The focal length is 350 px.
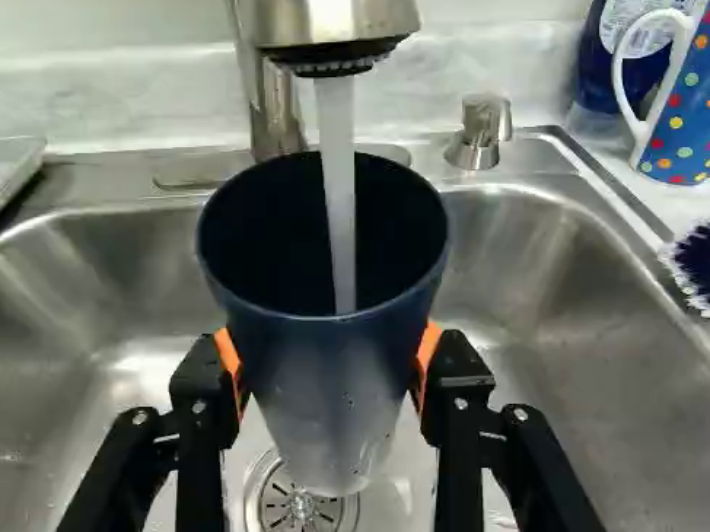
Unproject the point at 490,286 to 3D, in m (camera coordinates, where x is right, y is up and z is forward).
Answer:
(0.144, -0.022, 0.384)

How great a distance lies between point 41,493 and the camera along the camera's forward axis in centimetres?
30.5

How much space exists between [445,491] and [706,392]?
8.64 inches

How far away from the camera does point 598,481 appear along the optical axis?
0.994 feet

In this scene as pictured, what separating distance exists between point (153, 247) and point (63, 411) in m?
0.20

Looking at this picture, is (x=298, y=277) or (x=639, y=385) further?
(x=639, y=385)

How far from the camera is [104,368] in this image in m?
0.38

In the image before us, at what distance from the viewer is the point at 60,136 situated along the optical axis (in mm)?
369

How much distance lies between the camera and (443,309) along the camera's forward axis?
0.42 metres

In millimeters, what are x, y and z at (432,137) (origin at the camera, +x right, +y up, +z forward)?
(86, 144, 393)

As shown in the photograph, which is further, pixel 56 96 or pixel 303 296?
pixel 56 96

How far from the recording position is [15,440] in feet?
0.94

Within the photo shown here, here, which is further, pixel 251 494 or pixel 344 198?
pixel 251 494

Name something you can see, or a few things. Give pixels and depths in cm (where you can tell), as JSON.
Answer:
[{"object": "drain", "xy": [302, 518], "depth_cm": 33.8}, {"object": "cup", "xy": [343, 372]}, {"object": "sink", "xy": [66, 328], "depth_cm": 33.9}]

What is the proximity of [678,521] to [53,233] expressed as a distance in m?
0.53

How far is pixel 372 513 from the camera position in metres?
0.34

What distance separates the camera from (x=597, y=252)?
29.4cm

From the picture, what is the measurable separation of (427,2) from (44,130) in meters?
0.45
